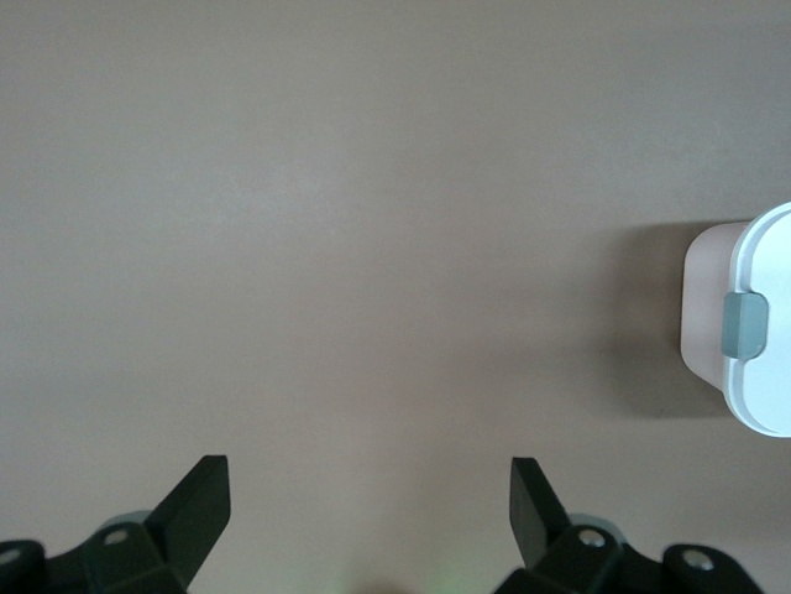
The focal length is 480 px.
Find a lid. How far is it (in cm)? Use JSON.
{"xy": [757, 321], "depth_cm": 45.8}
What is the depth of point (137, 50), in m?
0.588
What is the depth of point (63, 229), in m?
0.621
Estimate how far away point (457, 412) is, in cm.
64.6
